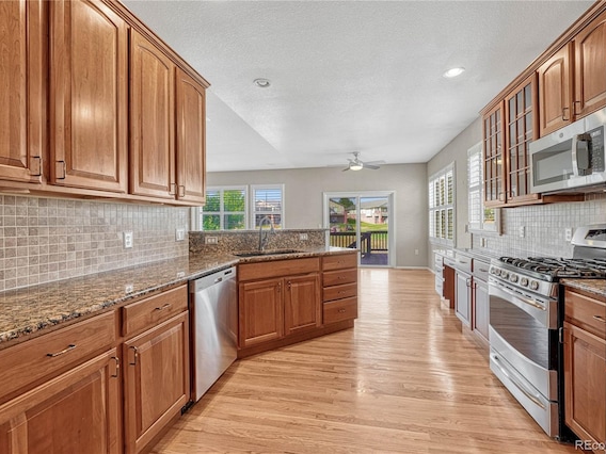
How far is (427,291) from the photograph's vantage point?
16.7 feet

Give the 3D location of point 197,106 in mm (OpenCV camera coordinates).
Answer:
(-874, -1008, 2561)

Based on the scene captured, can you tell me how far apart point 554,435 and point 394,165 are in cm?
670

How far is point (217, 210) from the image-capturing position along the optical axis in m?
8.67

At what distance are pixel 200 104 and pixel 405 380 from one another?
2.75 m

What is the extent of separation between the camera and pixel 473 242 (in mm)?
4554

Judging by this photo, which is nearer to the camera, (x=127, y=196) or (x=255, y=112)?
(x=127, y=196)

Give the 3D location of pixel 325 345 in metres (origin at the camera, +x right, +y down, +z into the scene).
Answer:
(0.22, 1.15, 2.98)

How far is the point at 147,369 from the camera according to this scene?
153cm

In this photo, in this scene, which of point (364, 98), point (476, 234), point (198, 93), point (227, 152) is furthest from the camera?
point (227, 152)

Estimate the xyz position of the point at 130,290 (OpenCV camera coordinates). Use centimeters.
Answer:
(-83, 30, 147)

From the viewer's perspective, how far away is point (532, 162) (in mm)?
2377

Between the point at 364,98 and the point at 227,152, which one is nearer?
the point at 364,98

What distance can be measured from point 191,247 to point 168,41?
1.86 m

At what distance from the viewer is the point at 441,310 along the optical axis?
4.02m

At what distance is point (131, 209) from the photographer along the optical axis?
91.1 inches

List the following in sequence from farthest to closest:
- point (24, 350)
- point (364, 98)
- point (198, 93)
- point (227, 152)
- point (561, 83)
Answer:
1. point (227, 152)
2. point (364, 98)
3. point (198, 93)
4. point (561, 83)
5. point (24, 350)

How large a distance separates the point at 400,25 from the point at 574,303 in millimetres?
2032

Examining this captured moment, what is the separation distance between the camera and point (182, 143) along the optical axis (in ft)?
7.64

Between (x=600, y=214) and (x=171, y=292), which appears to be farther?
(x=600, y=214)

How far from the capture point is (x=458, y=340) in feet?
10.0

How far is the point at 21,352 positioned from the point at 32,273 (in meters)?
0.82

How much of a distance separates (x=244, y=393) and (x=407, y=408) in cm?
109
